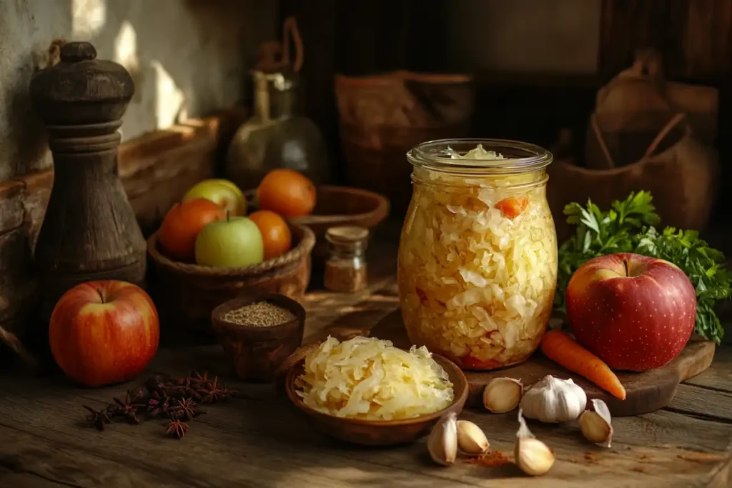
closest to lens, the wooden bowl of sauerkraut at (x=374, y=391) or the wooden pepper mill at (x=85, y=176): The wooden bowl of sauerkraut.
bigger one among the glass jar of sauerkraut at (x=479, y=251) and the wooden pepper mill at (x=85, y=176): The wooden pepper mill.
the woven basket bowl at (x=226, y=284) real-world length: 12.4 cm.
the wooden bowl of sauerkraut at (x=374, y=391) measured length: 11.8 cm.
